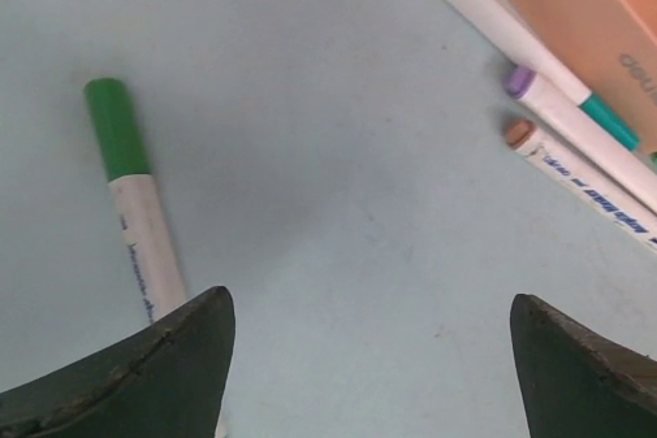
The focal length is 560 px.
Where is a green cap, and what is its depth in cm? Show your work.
Location: (106, 91)
Edge pixels: (102, 79), (129, 175)
Span in the image = sqrt((129 - 102)**2 + (175 - 79)**2) = 100 px
Physical span ~ 3.0 cm
Distance = focal length * physical span / span in the image = 560 * 3.0 / 100 = 16.8 cm
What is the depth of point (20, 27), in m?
0.169
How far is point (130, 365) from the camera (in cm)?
9.6
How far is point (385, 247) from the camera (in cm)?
20.1
